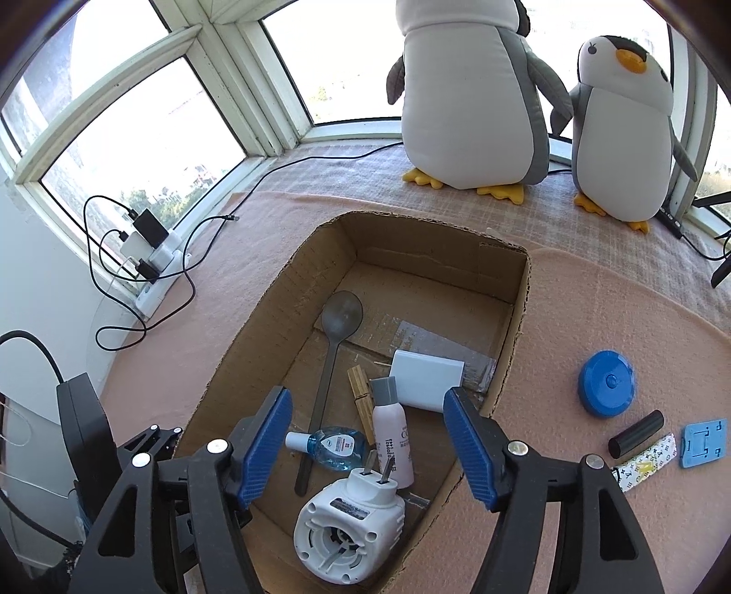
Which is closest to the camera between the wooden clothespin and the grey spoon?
wooden clothespin
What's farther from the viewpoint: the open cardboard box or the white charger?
open cardboard box
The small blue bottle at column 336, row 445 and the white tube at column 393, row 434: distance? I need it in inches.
1.7
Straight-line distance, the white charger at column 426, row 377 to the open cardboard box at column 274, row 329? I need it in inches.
4.9
